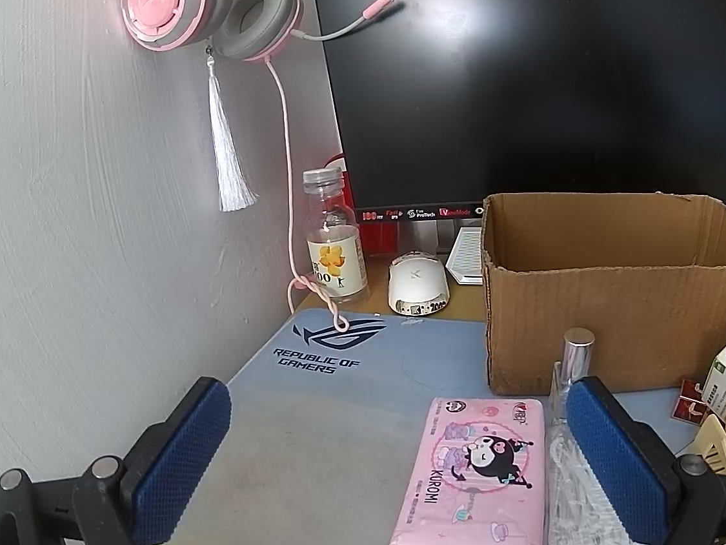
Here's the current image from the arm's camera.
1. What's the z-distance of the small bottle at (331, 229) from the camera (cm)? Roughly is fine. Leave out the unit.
41
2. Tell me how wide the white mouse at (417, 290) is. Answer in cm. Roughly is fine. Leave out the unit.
6
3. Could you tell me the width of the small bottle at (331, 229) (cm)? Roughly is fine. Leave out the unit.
6
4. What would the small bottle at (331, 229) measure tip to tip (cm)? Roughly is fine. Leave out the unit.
14
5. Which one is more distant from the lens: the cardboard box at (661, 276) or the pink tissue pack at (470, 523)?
cardboard box
